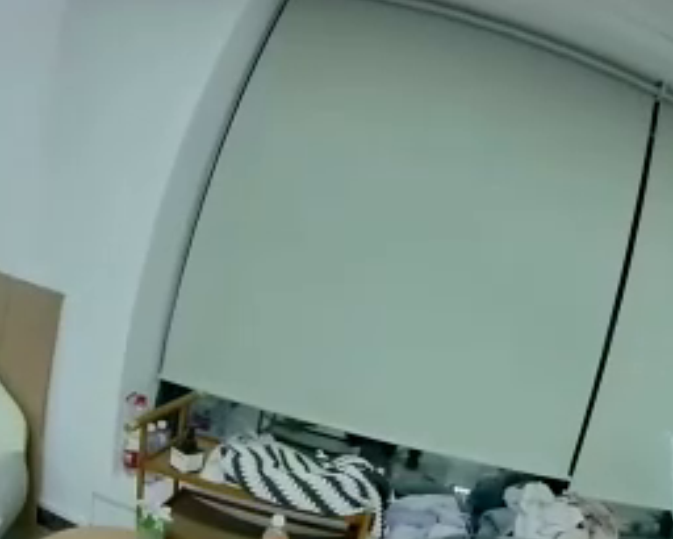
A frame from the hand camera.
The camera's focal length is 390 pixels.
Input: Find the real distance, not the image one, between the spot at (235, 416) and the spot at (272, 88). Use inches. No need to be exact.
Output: 64in
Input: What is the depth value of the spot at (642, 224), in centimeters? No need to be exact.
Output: 136cm
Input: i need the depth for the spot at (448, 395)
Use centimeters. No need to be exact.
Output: 143cm
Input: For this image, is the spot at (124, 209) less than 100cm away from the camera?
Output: nope
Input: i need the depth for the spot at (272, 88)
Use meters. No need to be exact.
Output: 1.74m
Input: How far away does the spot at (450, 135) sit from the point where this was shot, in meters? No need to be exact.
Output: 1.56m
